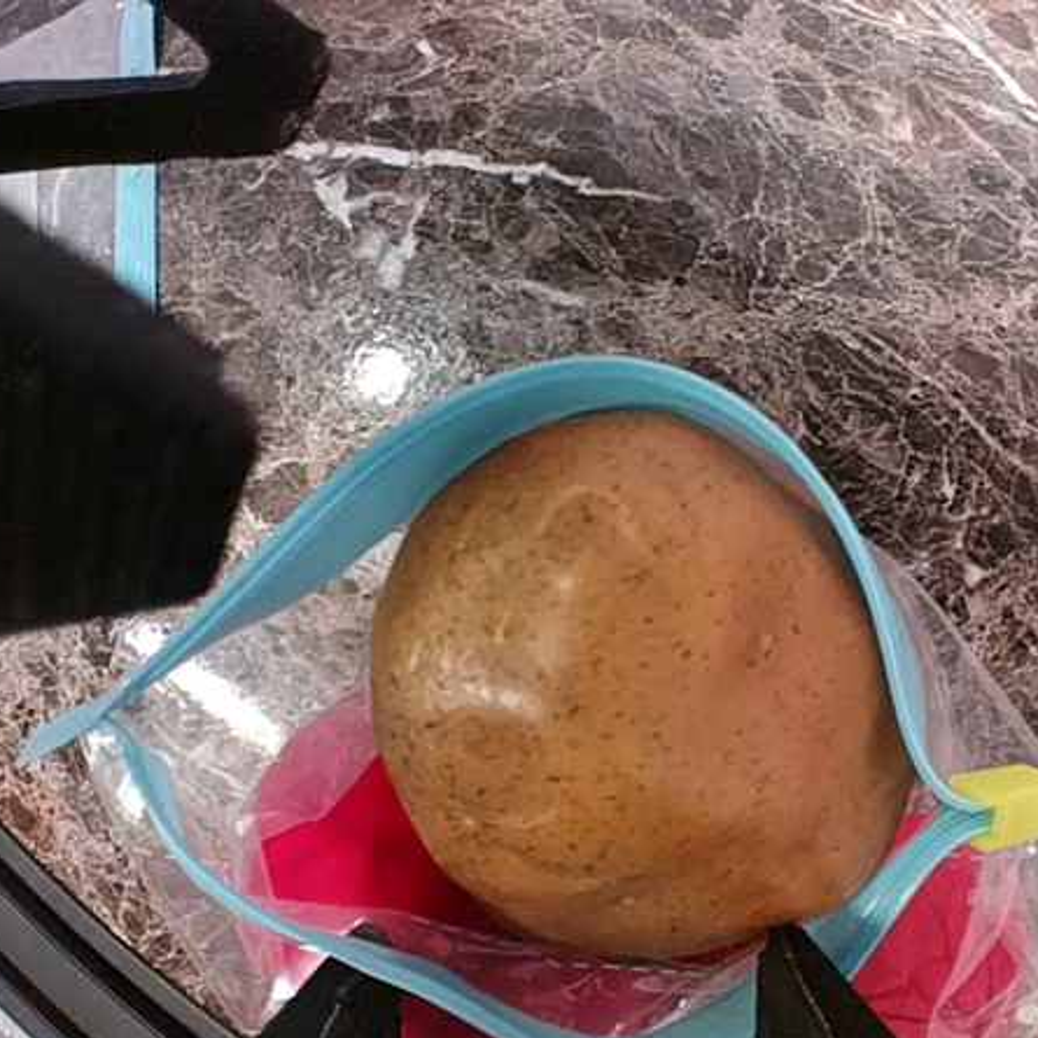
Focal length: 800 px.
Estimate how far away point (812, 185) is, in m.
0.185
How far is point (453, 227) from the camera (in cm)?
19.0
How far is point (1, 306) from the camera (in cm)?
3.0
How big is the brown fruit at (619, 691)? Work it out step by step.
Physical span ≈ 5.2 cm
Edges: (390, 768), (864, 610)
Span in the image = √((864 − 390)² + (768 − 610)²) = 500 px
